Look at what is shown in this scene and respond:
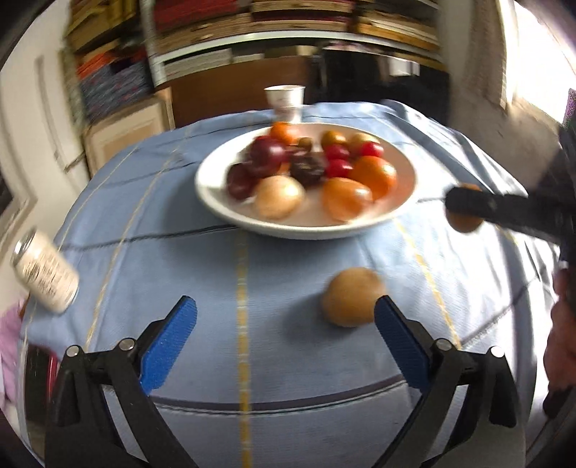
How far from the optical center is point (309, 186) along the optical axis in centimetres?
24.1

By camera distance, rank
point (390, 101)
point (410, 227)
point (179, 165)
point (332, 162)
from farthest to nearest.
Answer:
point (390, 101) > point (179, 165) > point (332, 162) > point (410, 227)

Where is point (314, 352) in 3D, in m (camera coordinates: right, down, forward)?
(0.019, 0.077, 0.132)

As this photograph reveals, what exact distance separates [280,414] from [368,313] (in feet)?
0.279

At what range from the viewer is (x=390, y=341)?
8.6 cm

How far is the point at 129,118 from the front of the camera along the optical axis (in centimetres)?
91.0

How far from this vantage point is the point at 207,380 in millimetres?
120

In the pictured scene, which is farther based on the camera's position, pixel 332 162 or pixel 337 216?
pixel 332 162

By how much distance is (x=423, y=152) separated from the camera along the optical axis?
1.074ft

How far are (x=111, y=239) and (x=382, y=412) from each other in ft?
1.079

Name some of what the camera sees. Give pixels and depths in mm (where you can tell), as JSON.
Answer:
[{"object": "tomato", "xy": [464, 220], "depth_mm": 113}, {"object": "plate", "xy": [216, 202], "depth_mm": 202}, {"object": "tan round fruit", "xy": [352, 297], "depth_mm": 128}, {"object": "drink can", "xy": [45, 276]}]

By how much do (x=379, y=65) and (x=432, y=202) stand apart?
120.8 cm

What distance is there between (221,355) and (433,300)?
0.170 metres

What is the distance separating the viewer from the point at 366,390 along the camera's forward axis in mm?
109

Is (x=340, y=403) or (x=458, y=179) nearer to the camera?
(x=340, y=403)

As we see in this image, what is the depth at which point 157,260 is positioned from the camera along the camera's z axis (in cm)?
19.6

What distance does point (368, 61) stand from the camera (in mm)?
881

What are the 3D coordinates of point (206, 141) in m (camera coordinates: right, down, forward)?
(-0.162, -0.198, 0.406)
